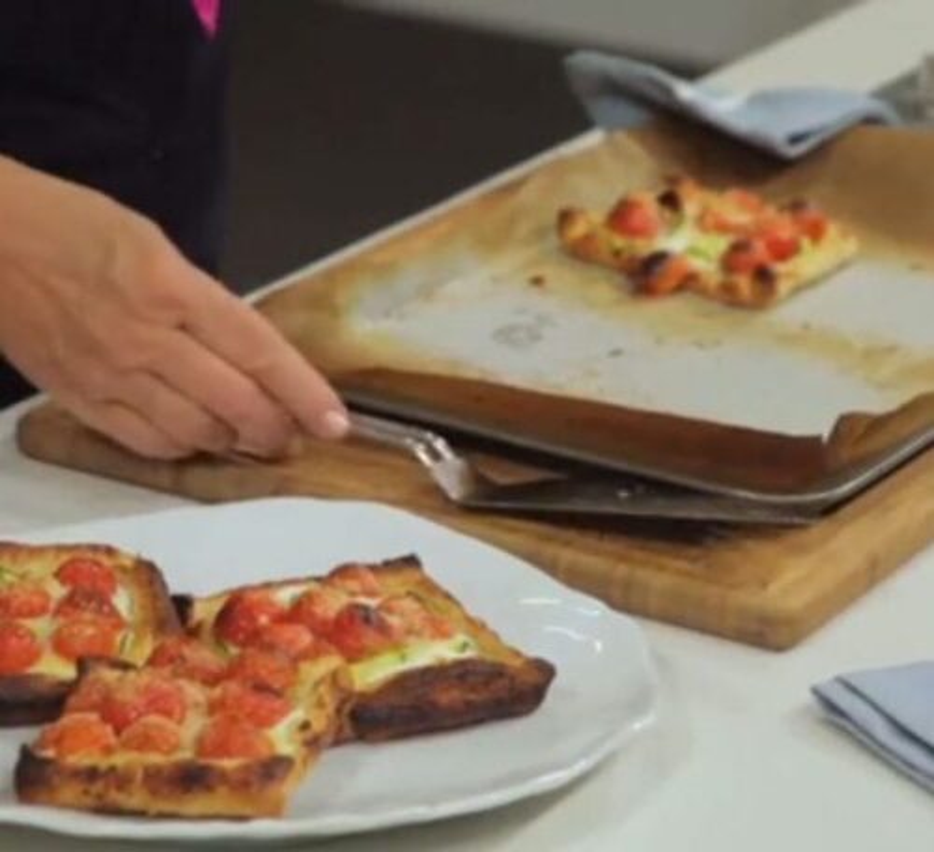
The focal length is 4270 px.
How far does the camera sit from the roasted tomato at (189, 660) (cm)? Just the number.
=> 146.0
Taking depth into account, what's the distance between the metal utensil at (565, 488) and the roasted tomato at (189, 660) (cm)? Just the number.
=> 24.0
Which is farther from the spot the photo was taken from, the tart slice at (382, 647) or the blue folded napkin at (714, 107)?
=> blue folded napkin
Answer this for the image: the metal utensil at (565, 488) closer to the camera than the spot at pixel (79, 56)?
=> Yes.
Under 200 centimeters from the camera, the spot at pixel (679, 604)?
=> Yes.
